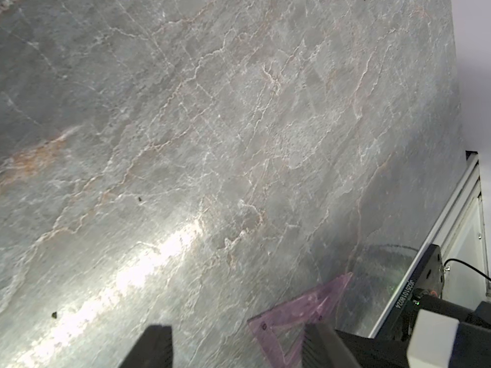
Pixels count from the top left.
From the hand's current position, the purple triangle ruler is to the right.
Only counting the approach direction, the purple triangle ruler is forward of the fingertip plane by 0.130 metres.
